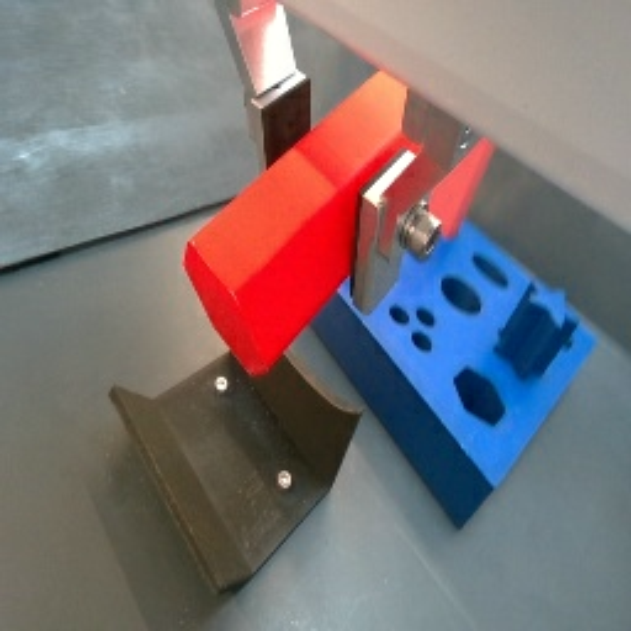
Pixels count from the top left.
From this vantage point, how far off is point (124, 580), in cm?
22 cm.
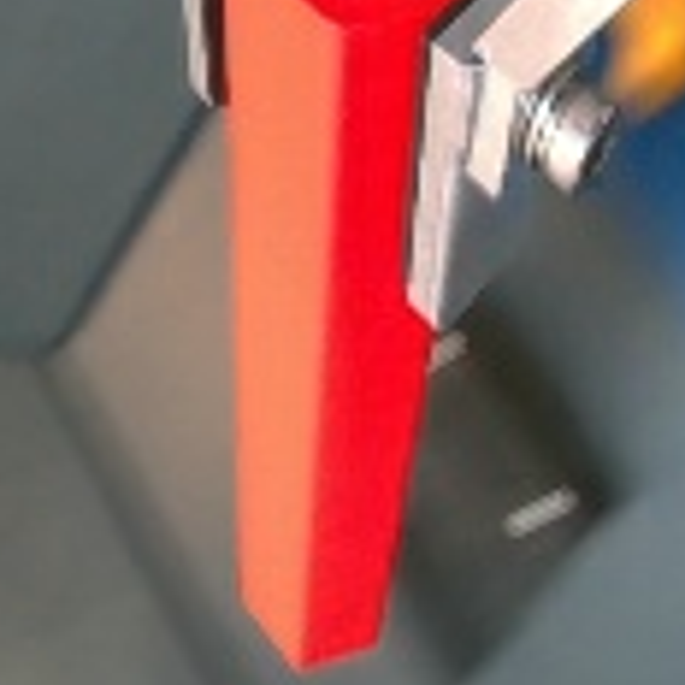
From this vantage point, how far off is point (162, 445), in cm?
55 cm.
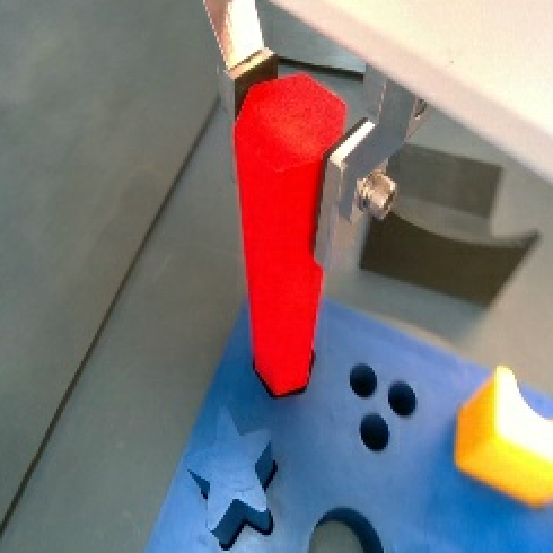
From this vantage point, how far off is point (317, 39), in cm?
47 cm.
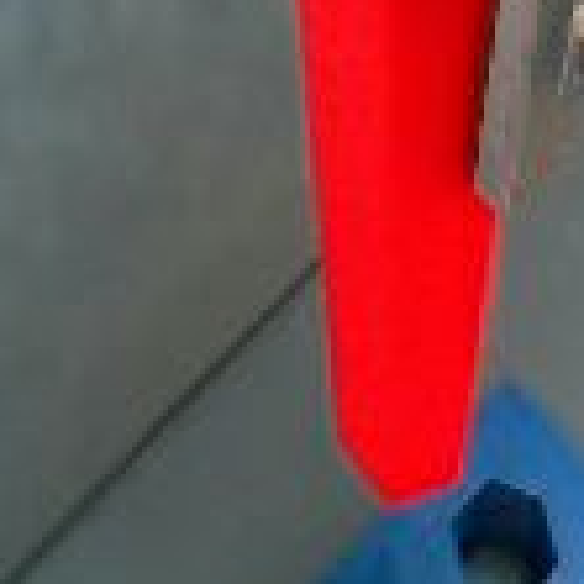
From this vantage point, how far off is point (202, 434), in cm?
44 cm.
